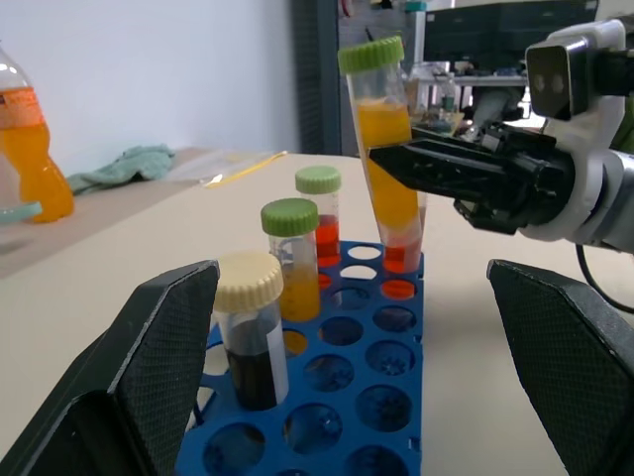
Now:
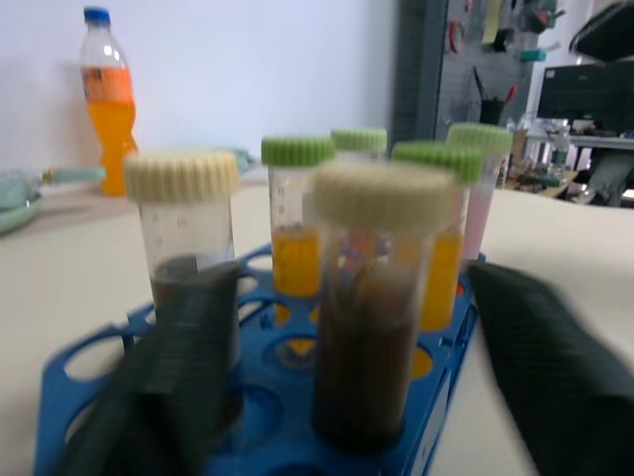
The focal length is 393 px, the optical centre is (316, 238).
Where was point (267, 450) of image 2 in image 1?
[338, 447]
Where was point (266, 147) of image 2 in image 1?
[266, 223]
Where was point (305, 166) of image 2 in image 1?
[297, 234]
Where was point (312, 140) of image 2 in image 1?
[300, 214]
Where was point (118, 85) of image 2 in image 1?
[26, 108]
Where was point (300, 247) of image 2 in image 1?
[299, 288]
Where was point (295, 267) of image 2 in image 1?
[296, 303]
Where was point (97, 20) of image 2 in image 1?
out of view
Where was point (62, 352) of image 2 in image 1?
hidden
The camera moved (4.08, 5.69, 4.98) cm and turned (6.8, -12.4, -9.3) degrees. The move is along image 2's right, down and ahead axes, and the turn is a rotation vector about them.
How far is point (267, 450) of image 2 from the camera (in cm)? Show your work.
Same point in image 1: (338, 447)
Lens distortion: small
With the camera's turn undone = (338, 447) rotated by (-6.8, 12.4, 9.3) degrees = (388, 526)
Disparity in x = 388 - 267 = 121 px
Pixels from centre = 388 - 316 = 72 px
Depth = (focal length * move right - pixels from centre * move ahead) / disparity = (393 * 4.08 - 72 * 4.98) / 121 = (1603.44 - 358.56) / 121 = 1244.88 / 121 = 10.3 cm
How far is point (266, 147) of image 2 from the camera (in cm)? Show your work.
Same point in image 1: (266, 223)
Lens distortion: small
With the camera's turn undone = (266, 223) rotated by (-6.8, 12.4, 9.3) degrees = (350, 269)
Disparity in y = 269 - 147 = 122 px
Pixels from centre = 269 - 238 = 31 px
Depth = (focal length * move down - pixels from centre * move ahead) / disparity = (393 * 5.69 - 31 * 4.98) / 122 = (2236.17 - 154.38) / 122 = 2081.79 / 122 = 17.1 cm
